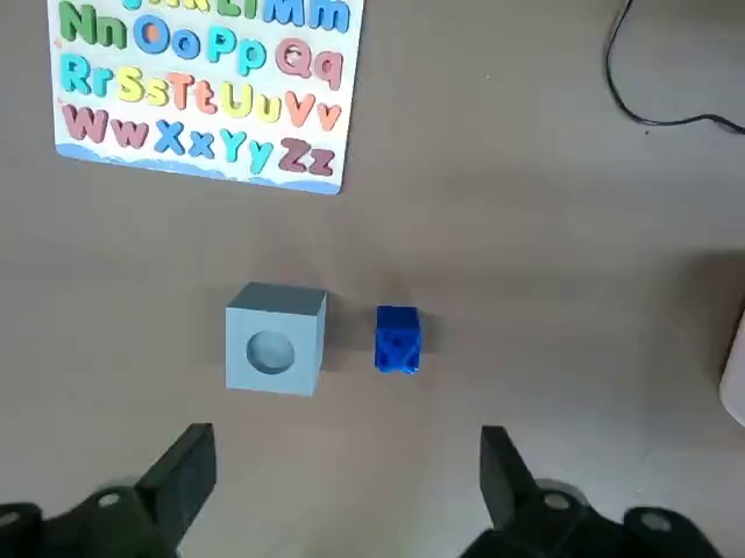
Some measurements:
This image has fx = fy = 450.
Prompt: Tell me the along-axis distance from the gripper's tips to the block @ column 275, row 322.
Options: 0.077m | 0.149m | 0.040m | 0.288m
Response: 0.288m

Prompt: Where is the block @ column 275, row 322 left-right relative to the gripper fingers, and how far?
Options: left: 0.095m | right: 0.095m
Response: left: 0.095m

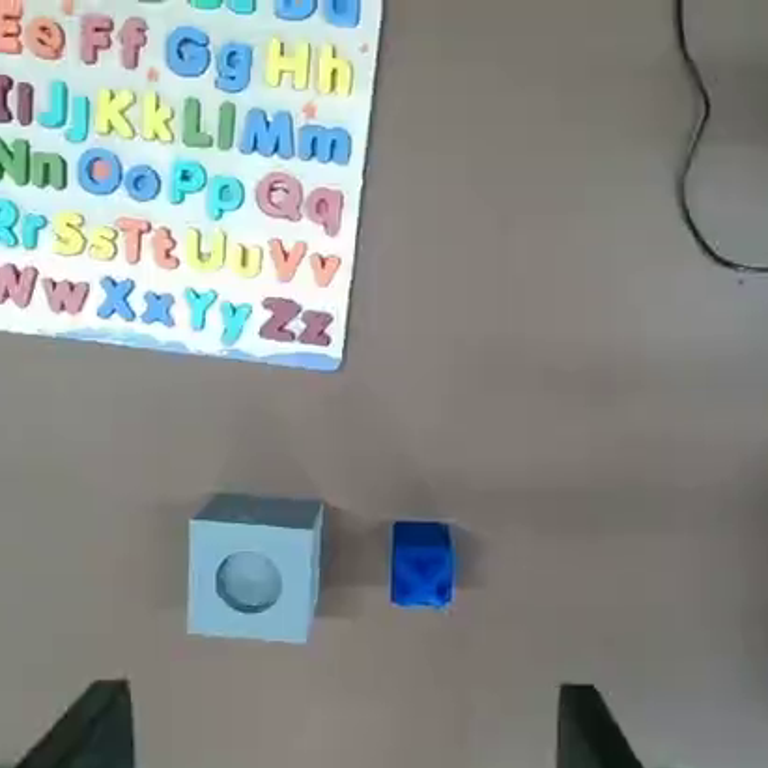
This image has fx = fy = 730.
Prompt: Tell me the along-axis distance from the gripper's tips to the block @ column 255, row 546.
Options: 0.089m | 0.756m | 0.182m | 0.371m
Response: 0.371m

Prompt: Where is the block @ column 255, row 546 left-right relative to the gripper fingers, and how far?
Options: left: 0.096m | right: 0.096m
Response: left: 0.096m

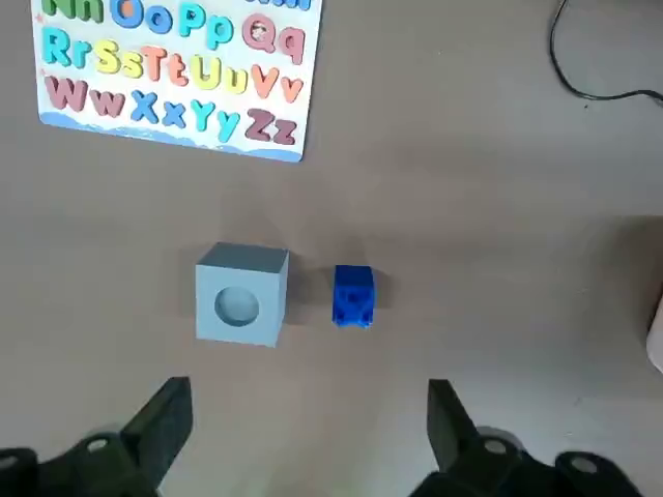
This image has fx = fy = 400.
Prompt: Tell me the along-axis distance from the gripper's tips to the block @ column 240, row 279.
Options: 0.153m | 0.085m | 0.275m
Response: 0.275m

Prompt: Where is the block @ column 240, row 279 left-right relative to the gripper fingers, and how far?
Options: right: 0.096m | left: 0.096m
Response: left: 0.096m

